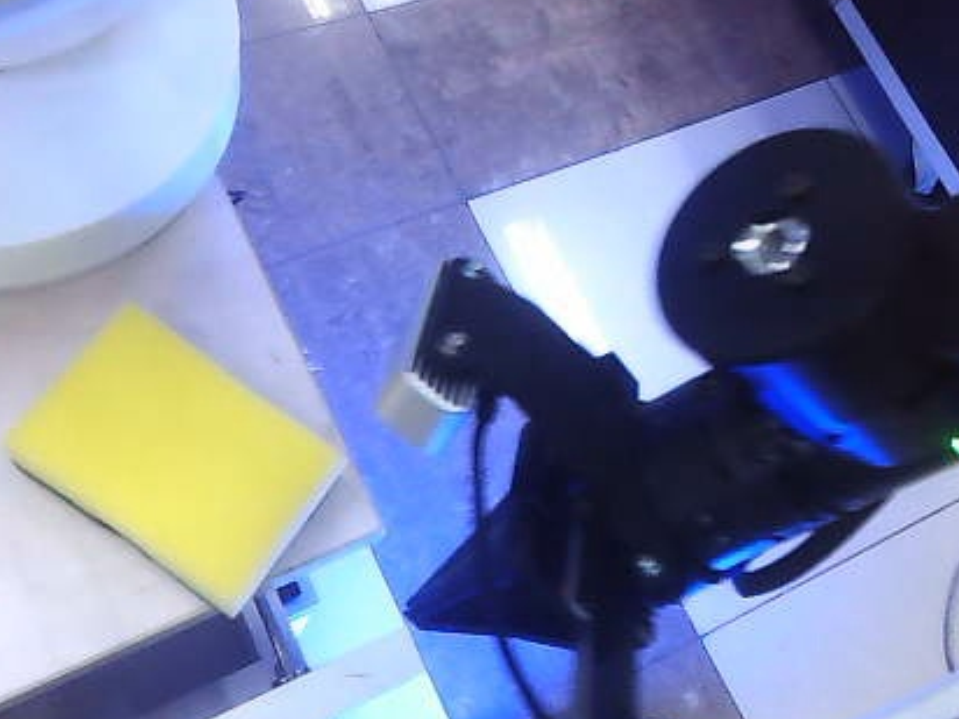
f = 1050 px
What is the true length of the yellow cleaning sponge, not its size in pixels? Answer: The maximum extent of the yellow cleaning sponge is roughly 10 centimeters.
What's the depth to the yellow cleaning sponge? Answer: The yellow cleaning sponge lies at roughly 37 centimeters from the camera.
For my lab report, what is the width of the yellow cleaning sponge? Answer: The yellow cleaning sponge has a width of 7 centimeters.
